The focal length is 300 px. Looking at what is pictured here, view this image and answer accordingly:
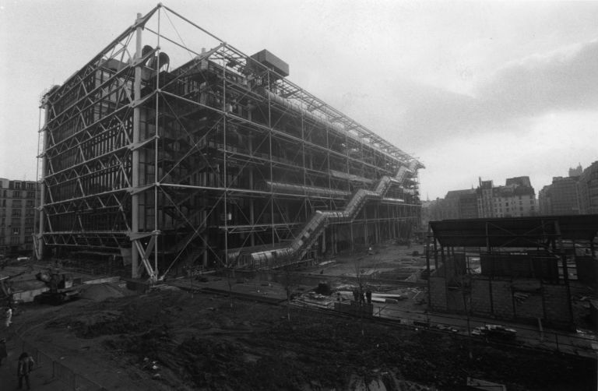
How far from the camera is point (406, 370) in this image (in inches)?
399

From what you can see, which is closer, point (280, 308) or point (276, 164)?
point (280, 308)

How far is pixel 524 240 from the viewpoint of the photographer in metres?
17.7

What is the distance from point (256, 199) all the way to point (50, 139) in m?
40.1

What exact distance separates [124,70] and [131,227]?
1614 centimetres

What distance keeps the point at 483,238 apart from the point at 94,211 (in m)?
41.1

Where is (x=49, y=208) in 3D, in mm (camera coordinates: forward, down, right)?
(48688, 2078, -40354)

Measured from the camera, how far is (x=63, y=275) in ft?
73.5

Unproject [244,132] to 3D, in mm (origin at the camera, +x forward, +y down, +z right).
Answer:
(37656, -7937, -6865)

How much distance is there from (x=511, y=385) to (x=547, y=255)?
11599 mm

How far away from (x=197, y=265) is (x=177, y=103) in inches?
679

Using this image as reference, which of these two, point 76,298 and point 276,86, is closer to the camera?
point 76,298

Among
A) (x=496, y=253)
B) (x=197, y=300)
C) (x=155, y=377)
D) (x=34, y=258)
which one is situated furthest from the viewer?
(x=34, y=258)

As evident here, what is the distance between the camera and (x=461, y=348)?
11672mm

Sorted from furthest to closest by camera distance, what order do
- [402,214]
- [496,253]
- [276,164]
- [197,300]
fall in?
[402,214]
[276,164]
[197,300]
[496,253]

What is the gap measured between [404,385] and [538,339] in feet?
24.3

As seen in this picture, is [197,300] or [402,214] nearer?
[197,300]

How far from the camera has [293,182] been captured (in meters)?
43.9

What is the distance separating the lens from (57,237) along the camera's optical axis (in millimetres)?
46469

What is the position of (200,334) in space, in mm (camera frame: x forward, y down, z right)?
(14008, 6466, -4582)

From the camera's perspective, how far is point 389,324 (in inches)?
577

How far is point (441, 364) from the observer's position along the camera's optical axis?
10508mm

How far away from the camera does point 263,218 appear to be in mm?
39062
